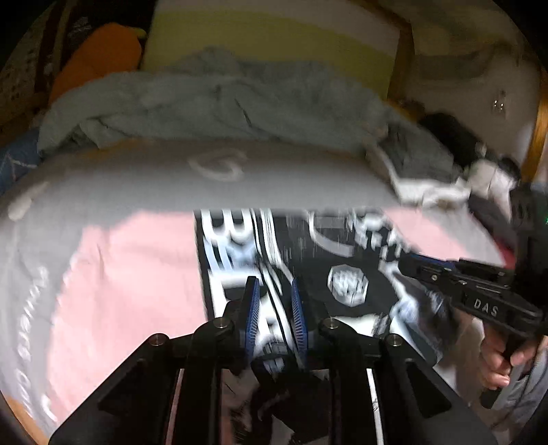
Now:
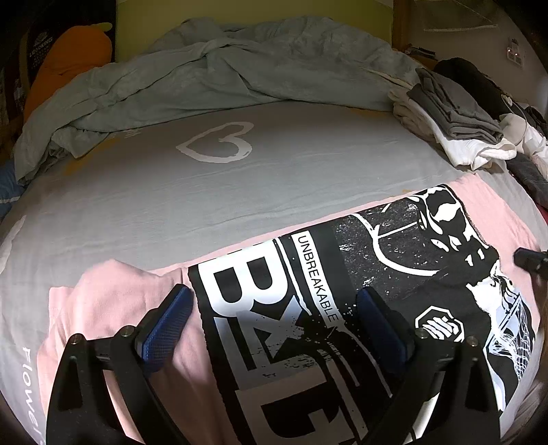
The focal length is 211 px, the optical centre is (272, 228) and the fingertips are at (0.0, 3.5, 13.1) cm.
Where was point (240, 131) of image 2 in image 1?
[236, 158]
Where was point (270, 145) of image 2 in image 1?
[256, 172]
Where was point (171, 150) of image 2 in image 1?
[182, 161]
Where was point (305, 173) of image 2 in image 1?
[276, 192]
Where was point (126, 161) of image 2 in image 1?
[147, 162]
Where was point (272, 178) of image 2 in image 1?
[253, 192]
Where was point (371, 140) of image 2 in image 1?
[334, 178]
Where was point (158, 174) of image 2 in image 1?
[174, 177]
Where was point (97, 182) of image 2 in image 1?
[122, 171]
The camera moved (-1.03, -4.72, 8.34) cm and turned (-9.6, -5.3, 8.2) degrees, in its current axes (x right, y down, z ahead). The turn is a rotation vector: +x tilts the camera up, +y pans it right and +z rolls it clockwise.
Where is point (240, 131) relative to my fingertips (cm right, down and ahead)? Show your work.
In image 1: (236, 158)
Lens distortion: small
Without the rotation = (236, 158) rotated by (9.6, 5.3, -8.2) degrees = (241, 122)
Parallax in y = 122 - 131 = -9 px, too small to triangulate
Depth ≈ 27.6 cm
Right of the camera ≈ -4.5 cm
Down from the camera ≈ -13.9 cm
From the fingertips = (right, down, depth) - fingertips = (-4.5, -13.9, 27.6) - (0.0, 3.5, 13.1) = (-4.5, -17.4, 14.5) cm
Would closing now pinch that exact spot? no
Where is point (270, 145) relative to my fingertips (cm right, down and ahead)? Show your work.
In image 1: (256, 172)
Lens distortion: too large to triangulate
Depth ≈ 23.6 cm
Right of the camera ≈ -0.2 cm
Down from the camera ≈ -9.8 cm
From the fingertips = (right, down, depth) - fingertips = (-0.2, -9.8, 23.6) - (0.0, 3.5, 13.1) = (-0.2, -13.3, 10.5) cm
Would closing now pinch that exact spot? no
